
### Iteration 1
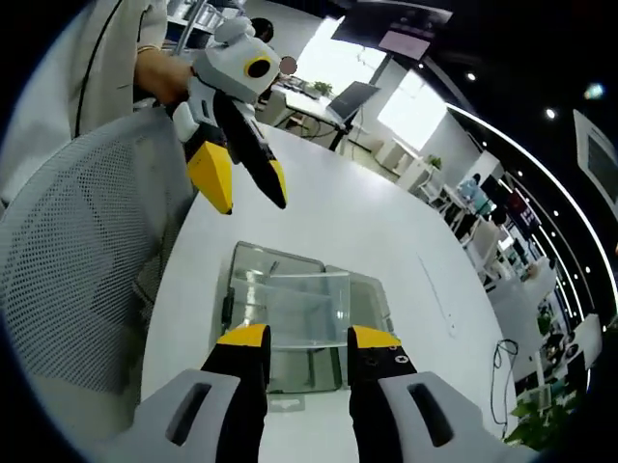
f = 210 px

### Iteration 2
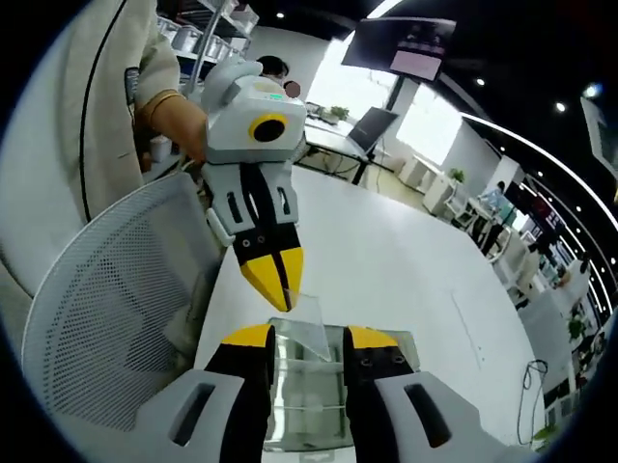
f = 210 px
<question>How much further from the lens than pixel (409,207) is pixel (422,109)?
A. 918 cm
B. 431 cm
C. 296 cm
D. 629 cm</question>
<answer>C</answer>
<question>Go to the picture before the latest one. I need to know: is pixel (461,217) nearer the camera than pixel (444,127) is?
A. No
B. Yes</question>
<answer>B</answer>
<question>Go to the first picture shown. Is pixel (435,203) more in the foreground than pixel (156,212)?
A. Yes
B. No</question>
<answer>B</answer>
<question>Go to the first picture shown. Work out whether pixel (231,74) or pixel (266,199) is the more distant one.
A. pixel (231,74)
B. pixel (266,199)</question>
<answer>B</answer>
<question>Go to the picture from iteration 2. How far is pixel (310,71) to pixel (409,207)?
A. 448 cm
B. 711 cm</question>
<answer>A</answer>
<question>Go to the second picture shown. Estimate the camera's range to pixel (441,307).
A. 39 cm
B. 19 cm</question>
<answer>A</answer>
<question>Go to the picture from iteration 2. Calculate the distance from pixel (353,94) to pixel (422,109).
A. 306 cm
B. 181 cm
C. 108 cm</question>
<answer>B</answer>
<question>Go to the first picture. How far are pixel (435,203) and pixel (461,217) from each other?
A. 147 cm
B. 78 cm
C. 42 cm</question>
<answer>B</answer>
